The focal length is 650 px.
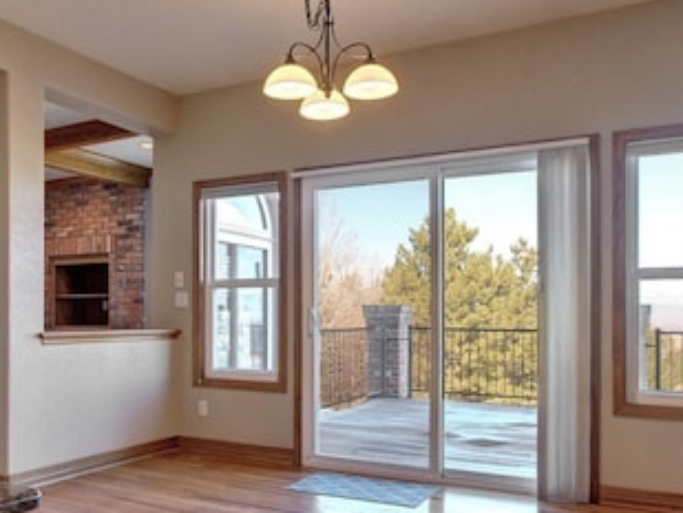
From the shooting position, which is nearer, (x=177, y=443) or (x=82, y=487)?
(x=82, y=487)

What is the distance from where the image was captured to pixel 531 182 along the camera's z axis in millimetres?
4250

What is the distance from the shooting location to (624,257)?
12.8 feet

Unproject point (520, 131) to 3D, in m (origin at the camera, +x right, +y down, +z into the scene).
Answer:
(1.08, -0.75, 4.20)

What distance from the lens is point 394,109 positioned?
456 centimetres

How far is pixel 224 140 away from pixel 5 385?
2424 mm

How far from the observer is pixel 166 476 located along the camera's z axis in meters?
4.18

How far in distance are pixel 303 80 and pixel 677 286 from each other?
2504 mm

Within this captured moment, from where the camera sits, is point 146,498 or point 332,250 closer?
point 146,498

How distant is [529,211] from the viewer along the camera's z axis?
4224 millimetres

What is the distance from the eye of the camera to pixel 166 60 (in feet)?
15.1

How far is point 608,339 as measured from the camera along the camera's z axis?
3.88 m

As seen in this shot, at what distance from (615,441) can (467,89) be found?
2330mm

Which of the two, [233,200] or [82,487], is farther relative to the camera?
[233,200]

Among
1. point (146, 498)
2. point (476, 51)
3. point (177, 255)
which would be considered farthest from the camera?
point (177, 255)

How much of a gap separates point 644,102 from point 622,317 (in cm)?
123

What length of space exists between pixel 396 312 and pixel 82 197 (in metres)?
4.81

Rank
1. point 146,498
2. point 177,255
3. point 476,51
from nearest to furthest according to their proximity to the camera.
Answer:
1. point 146,498
2. point 476,51
3. point 177,255

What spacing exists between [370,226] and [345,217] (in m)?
0.20

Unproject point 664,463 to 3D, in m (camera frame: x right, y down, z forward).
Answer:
(1.79, 1.17, 3.70)

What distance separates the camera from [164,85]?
5.05 m

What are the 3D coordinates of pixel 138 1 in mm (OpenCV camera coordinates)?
(-1161, -1427, 3740)

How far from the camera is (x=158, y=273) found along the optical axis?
527 centimetres
